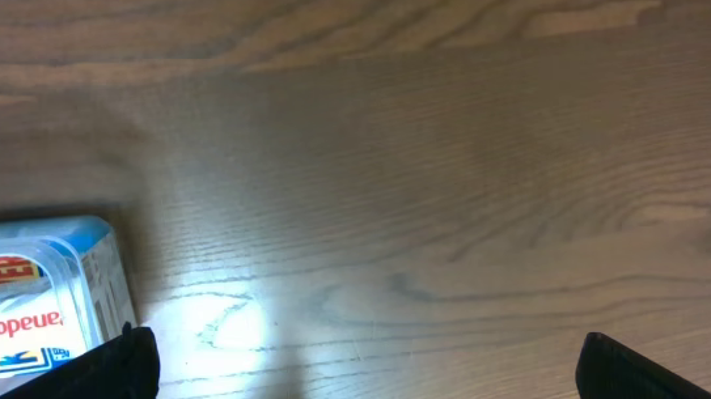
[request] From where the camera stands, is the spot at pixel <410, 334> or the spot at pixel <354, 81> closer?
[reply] the spot at pixel <354, 81>
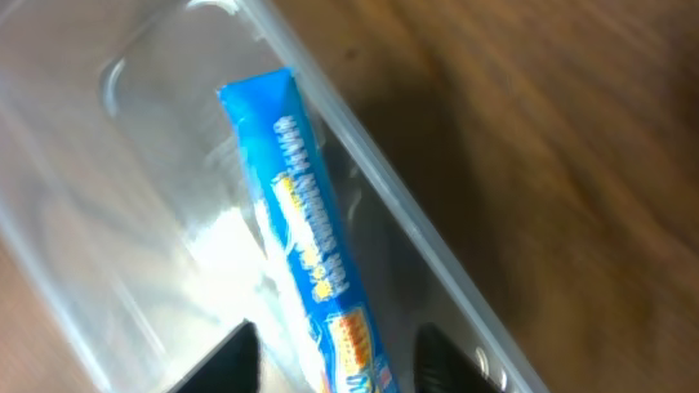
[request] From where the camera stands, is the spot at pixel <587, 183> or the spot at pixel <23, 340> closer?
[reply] the spot at pixel <587, 183>
